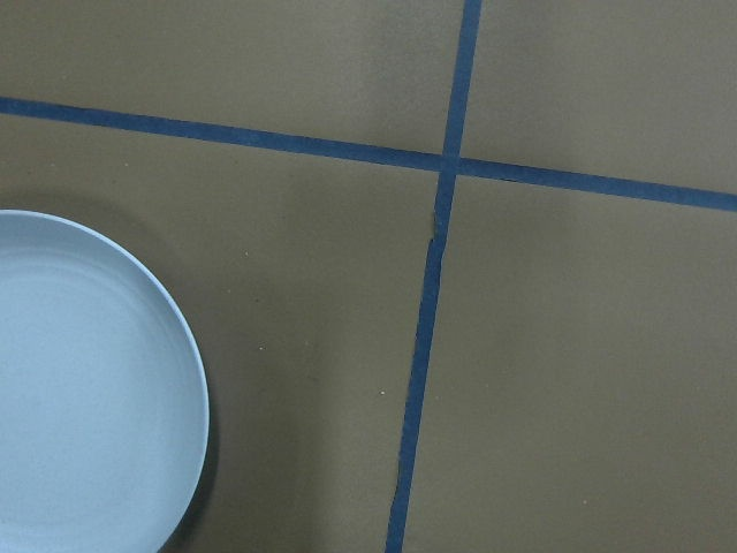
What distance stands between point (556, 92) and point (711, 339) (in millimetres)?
174

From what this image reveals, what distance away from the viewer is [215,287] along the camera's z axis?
1.066ft

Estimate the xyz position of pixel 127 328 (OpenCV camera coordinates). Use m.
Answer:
(-0.147, 0.033, 0.322)

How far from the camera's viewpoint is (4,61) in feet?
1.072

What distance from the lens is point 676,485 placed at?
0.320 metres

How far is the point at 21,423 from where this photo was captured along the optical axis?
0.324 meters

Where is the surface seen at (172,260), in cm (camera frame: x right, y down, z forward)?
(-12.1, -0.8, 32.6)

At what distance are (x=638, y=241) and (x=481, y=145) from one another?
0.360ft

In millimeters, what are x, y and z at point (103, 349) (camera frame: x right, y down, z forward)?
(-162, 46, 323)

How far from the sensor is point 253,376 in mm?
325

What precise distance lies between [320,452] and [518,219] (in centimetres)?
18.5

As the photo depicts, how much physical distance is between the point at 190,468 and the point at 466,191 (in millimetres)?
230

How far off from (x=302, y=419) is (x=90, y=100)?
9.23 inches

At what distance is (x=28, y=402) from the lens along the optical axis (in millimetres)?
324

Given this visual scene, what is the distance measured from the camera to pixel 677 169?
1.041 feet

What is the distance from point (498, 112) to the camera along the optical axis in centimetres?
32.0

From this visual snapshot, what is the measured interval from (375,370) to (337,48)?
0.196 m

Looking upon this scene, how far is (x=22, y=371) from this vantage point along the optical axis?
32.4 cm
